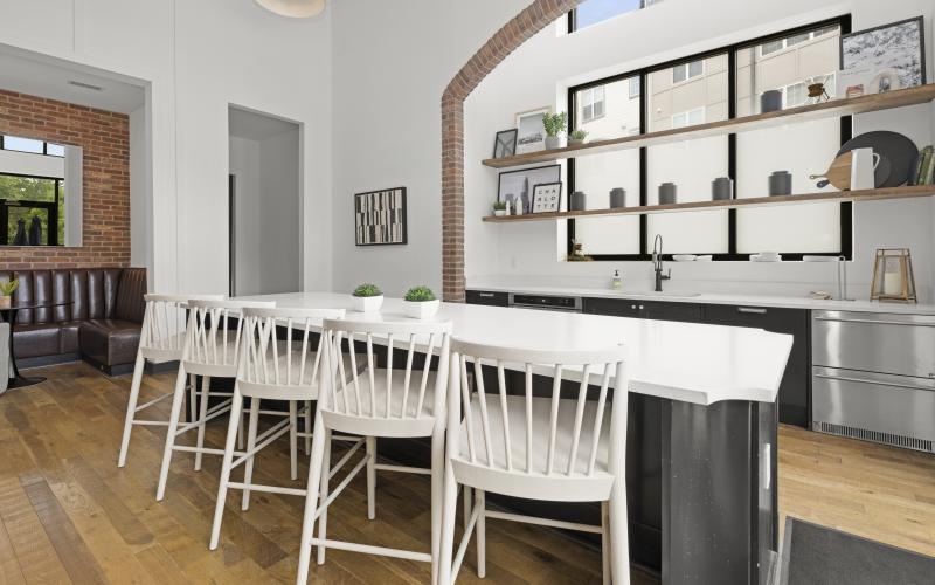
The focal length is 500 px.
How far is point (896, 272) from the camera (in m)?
3.19
